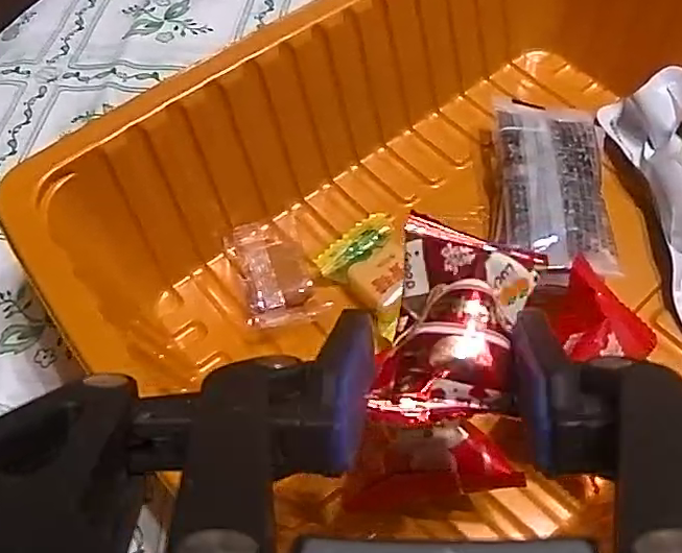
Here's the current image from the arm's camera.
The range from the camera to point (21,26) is 38cm.
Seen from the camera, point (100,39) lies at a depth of 37cm.
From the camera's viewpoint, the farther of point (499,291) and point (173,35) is point (173,35).
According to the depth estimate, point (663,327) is 26cm from the camera.
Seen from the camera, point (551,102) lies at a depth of 33cm.
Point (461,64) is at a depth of 32cm.
